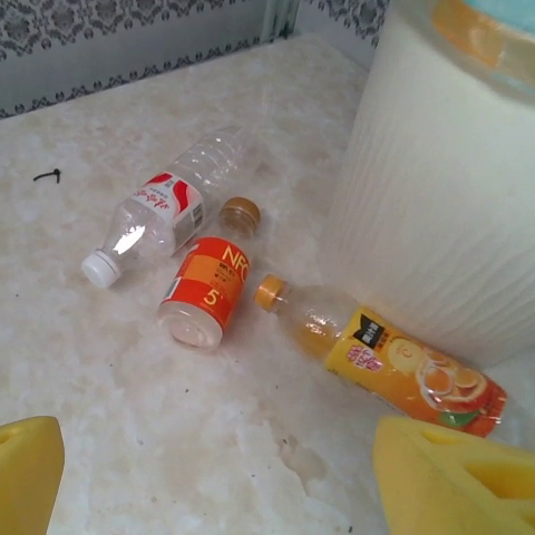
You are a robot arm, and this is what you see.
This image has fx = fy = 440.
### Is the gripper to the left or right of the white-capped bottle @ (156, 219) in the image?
right

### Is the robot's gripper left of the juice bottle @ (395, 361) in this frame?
yes

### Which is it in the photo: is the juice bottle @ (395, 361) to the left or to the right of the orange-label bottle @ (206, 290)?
right

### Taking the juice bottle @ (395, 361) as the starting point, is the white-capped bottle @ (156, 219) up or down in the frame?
up

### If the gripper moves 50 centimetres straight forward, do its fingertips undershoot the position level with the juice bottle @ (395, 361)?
no

